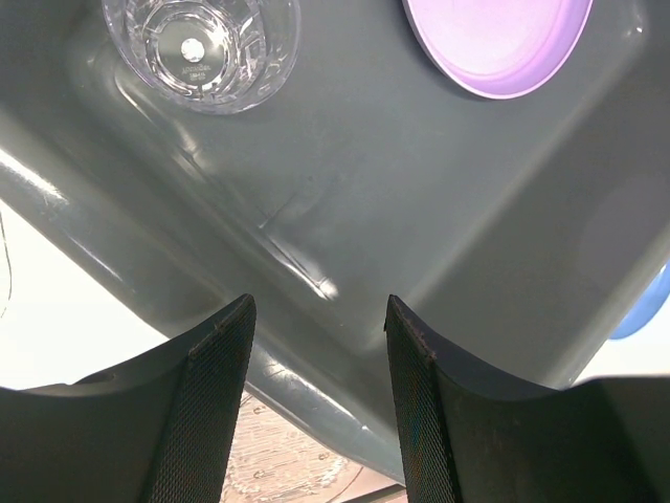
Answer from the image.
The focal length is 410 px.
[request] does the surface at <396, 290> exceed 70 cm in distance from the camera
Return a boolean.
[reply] false
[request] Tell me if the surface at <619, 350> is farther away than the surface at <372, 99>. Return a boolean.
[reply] true
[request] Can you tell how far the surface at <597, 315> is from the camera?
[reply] 28.8 cm
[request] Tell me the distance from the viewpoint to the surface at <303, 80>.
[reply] 28.7 cm
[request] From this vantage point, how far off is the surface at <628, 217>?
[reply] 31.9 cm
